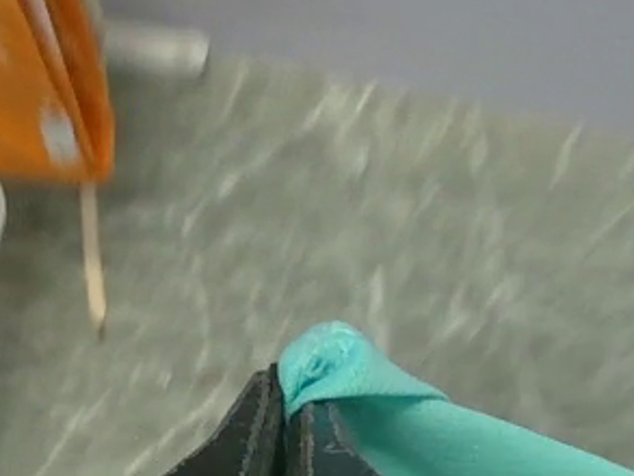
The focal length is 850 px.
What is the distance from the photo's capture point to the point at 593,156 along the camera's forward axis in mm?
709

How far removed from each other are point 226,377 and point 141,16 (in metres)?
0.289

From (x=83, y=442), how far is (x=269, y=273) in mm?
171

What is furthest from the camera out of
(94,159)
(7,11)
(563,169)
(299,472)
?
(563,169)

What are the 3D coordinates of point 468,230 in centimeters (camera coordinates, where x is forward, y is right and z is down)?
(65.1, 11.6, -0.5)

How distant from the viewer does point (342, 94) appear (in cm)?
68.7

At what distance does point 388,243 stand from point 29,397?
0.896ft

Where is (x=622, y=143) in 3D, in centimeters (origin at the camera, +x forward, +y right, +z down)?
(72.1, 25.9, -7.9)

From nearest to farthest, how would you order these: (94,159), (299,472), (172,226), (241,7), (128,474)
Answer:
(299,472) → (94,159) → (128,474) → (172,226) → (241,7)

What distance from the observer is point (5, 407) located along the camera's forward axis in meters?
0.526

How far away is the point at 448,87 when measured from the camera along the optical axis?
697mm

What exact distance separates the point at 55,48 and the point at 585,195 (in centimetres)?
44.2

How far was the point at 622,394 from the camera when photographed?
2.009ft

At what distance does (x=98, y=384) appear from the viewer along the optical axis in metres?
0.543

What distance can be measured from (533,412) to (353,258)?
0.169 m

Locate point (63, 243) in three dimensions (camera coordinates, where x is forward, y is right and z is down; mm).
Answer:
(583, -173, 4)

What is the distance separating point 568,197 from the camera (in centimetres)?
68.4

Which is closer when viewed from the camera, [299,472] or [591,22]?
[299,472]

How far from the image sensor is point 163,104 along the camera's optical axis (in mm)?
650

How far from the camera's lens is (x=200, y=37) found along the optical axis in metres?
0.660

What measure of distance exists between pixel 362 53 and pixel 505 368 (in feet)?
0.877

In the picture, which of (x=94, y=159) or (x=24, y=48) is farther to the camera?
(x=94, y=159)
